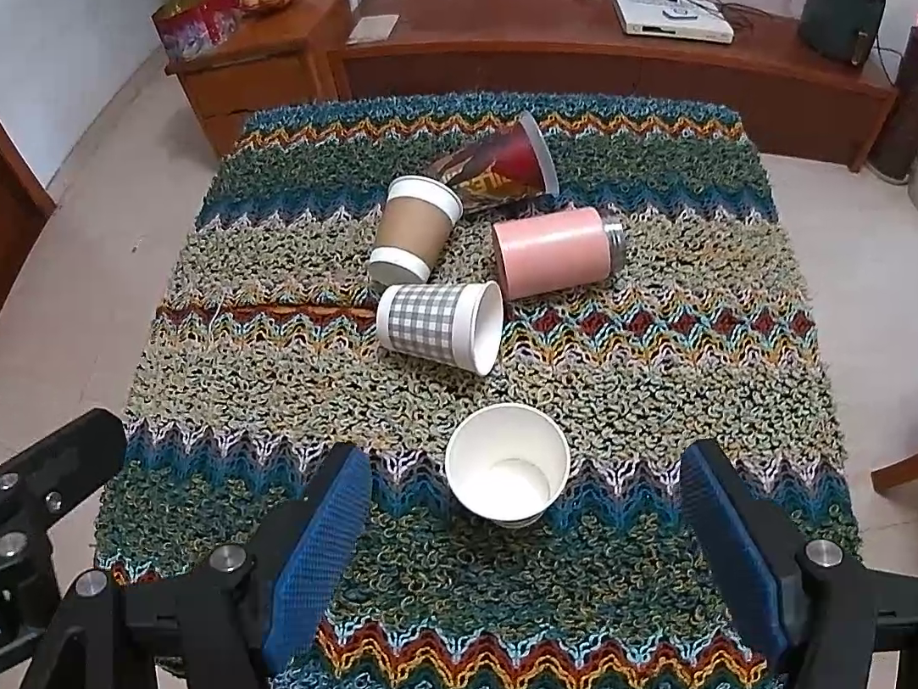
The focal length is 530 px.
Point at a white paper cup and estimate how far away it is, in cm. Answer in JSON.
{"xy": [508, 460], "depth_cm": 31.5}
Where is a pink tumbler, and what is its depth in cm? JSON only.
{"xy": [564, 249], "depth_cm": 42.1}
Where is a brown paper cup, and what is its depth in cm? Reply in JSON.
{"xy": [423, 211], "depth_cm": 43.5}
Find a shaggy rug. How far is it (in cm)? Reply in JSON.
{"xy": [592, 617], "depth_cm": 31.8}
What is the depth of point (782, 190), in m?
1.481
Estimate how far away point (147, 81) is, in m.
1.971
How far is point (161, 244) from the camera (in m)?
1.368
